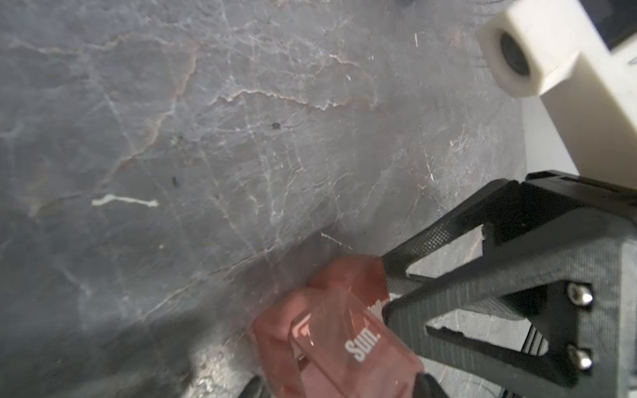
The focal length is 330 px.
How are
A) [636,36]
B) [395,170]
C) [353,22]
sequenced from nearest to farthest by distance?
[636,36] < [353,22] < [395,170]

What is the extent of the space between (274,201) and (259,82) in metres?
0.042

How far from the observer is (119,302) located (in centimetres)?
9.1

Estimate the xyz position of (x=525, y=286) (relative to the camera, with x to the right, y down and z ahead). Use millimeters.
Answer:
(69, 27, 106)

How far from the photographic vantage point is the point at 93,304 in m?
0.087

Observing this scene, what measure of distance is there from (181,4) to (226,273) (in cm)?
8.1

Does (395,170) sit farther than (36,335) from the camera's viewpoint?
Yes

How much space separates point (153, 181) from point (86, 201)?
0.054 feet

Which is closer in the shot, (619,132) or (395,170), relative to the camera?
(619,132)

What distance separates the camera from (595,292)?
99 millimetres

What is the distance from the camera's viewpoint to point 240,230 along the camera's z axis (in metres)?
0.118

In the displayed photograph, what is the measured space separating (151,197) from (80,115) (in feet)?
0.082

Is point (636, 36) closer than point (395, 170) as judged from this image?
Yes

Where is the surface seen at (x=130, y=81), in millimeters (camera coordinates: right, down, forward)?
(-51, -30, 94)

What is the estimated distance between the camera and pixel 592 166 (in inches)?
4.97

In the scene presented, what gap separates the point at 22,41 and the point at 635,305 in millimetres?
177

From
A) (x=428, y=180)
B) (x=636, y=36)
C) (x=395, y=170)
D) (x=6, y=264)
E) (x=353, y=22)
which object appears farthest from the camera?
(x=428, y=180)

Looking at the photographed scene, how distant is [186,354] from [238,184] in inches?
2.05

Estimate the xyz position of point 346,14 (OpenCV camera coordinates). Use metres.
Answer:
(0.014, -0.087, 0.166)

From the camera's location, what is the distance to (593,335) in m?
0.103

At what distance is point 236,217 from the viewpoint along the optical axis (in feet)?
0.385

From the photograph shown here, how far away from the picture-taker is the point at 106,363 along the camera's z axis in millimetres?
89

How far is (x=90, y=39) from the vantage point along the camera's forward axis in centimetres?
8.8
